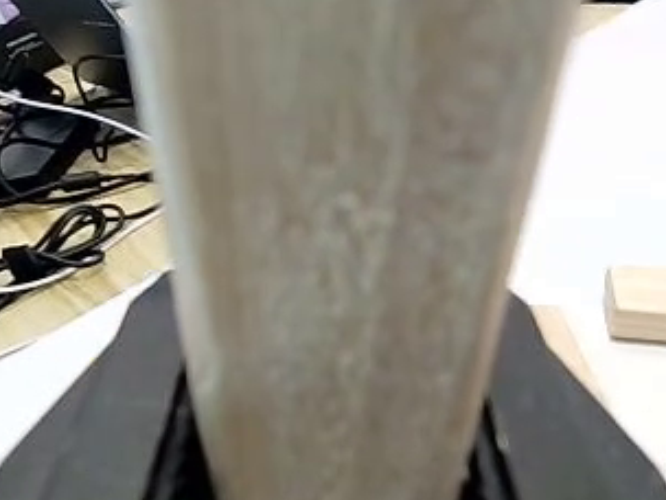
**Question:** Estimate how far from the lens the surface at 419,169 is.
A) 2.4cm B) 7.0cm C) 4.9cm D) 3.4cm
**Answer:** C

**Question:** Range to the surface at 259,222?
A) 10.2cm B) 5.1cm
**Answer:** B

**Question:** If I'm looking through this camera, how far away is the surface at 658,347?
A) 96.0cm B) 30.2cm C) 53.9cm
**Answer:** B

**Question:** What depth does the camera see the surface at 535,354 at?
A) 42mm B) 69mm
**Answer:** B

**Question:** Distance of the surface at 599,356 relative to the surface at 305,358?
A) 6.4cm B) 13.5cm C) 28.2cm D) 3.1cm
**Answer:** C

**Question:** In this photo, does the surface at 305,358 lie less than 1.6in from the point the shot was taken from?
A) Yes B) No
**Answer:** B

